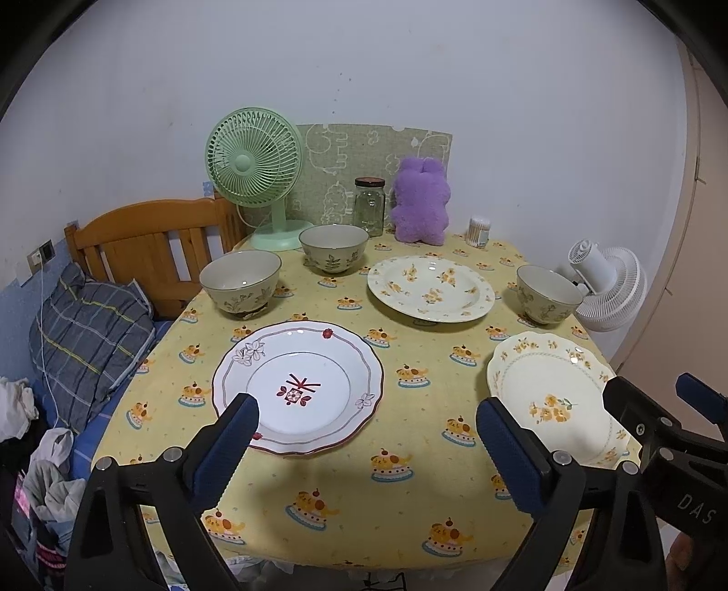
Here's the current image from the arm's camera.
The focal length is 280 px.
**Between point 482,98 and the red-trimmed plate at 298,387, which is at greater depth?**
Point 482,98

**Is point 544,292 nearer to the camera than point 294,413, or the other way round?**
Point 294,413

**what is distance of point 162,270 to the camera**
Roughly 78.2 cm

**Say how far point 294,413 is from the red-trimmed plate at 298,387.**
Roughly 3.5 cm

